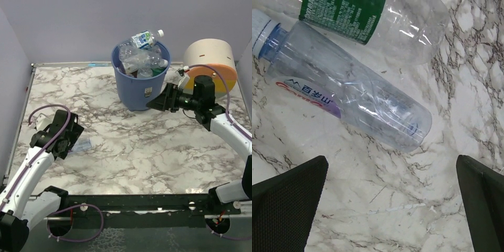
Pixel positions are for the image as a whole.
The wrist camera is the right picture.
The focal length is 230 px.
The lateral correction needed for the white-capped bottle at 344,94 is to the left.
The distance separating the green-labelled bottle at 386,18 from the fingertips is 15 centimetres.
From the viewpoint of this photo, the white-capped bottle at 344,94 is 20 centimetres away.
